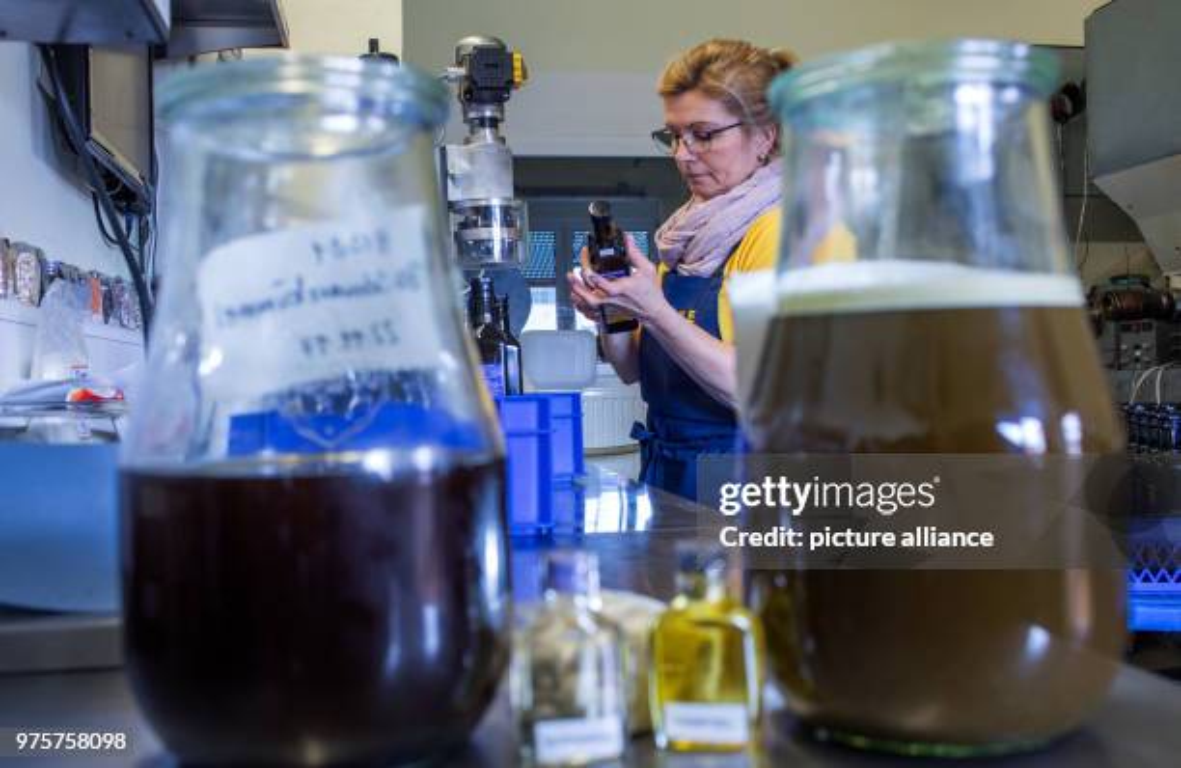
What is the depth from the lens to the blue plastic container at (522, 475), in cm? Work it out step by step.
Opposite edges: (521, 394), (535, 537)
True size parallel to the image plane: about 14.7 cm
Apparent size = sqrt((535 - 521)^2 + (537 - 394)^2) = 144 px
Focal length: about 1020 px
Depth = focal length * true size / apparent size = 1020 * 14.7 / 144 = 104.1 cm
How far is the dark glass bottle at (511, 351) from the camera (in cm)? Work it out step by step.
Opposite edges: (506, 295), (514, 394)
True size parallel to the image plane: about 15.9 cm
Apparent size = sqrt((514 - 506)^2 + (394 - 295)^2) = 99 px
Depth = focal length * true size / apparent size = 1020 * 15.9 / 99 = 163.8 cm
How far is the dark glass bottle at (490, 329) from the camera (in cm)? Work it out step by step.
Opposite edges: (486, 276), (491, 395)
True size parallel to the image plane: about 17.8 cm
Apparent size = sqrt((491 - 486)^2 + (395 - 276)^2) = 119 px
Depth = focal length * true size / apparent size = 1020 * 17.8 / 119 = 152.6 cm
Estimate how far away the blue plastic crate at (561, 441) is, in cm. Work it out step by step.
Opposite edges: (543, 391), (570, 480)
True size parallel to the image plane: about 11.8 cm
Apparent size = sqrt((570 - 543)^2 + (480 - 391)^2) = 93 px
Depth = focal length * true size / apparent size = 1020 * 11.8 / 93 = 129.4 cm
